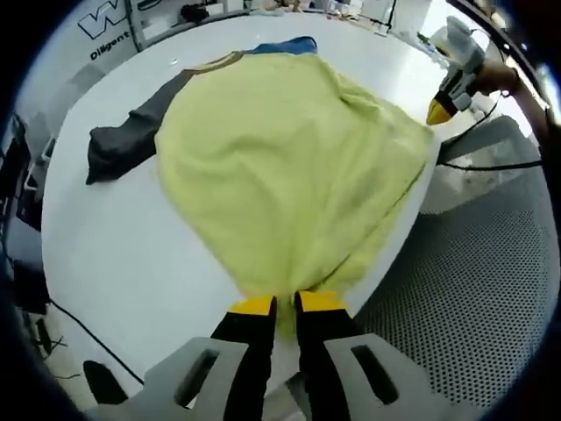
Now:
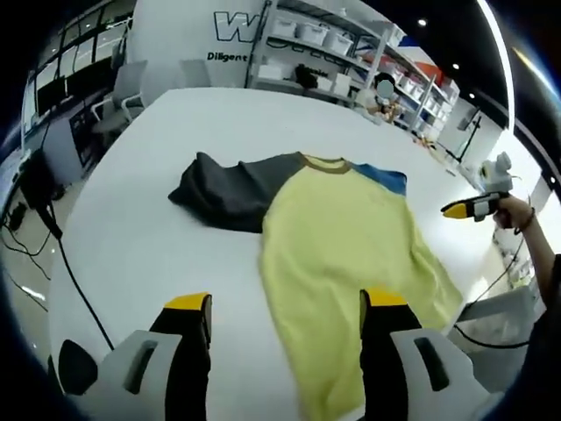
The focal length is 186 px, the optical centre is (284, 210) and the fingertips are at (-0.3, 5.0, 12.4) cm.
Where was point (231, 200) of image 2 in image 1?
[124, 143]
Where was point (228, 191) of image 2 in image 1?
[122, 140]
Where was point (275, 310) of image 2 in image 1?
[184, 212]
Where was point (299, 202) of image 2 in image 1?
[189, 106]
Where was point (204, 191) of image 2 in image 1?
[102, 154]
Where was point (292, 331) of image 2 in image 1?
[210, 228]
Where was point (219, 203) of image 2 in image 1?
[115, 153]
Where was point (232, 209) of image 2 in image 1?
[125, 148]
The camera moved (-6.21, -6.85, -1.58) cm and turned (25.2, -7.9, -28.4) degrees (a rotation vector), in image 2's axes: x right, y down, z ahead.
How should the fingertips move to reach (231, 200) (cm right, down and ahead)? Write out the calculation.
Match in image 1: (124, 143)
Lens distortion: too large to triangulate
Depth ≈ 23.4 cm
Right of the camera ≈ -6.9 cm
Down from the camera ≈ -1.2 cm
From the fingertips = (right, down, depth) − fingertips = (-6.9, -1.2, 23.4) − (-0.3, 5.0, 12.4) = (-6.6, -6.2, 11.0) cm
Between the fingers? no
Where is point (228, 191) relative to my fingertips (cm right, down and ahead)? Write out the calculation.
Match in image 1: (122, 140)
Lens distortion: too large to triangulate
Depth ≈ 24.7 cm
Right of the camera ≈ -7.7 cm
Down from the camera ≈ -2.5 cm
From the fingertips = (right, down, depth) − fingertips = (-7.7, -2.5, 24.7) − (-0.3, 5.0, 12.4) = (-7.4, -7.5, 12.3) cm
Between the fingers? no
